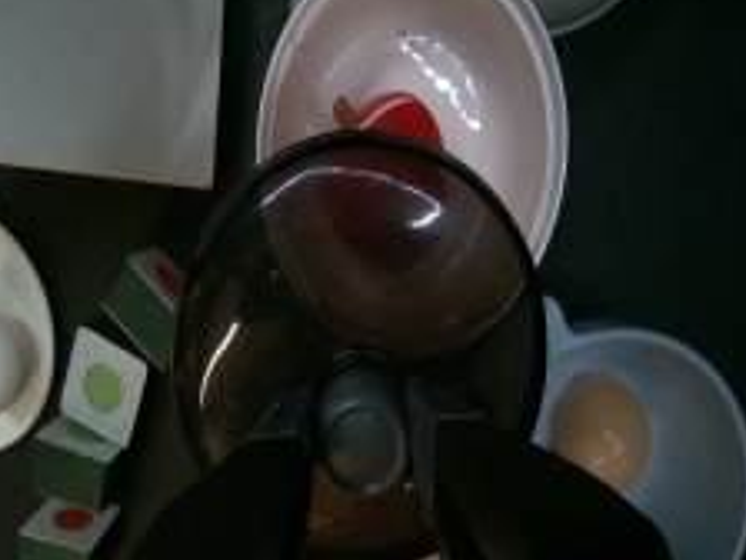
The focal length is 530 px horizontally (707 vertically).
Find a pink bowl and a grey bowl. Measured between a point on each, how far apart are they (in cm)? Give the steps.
Pink bowl: pixel (411, 58), depth ≈ 22.9 cm
Grey bowl: pixel (694, 461), depth ≈ 25.7 cm
Gap across the image ≈ 20.0 cm
Depth gap = 25.7 − 22.9 = 2.8 cm
Straight-line distance = √(gap across the image² + depth gap²) = √(20.0² + 2.8²) = 20.2 cm
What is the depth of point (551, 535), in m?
0.076
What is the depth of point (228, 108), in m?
0.248
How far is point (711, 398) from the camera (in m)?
0.236
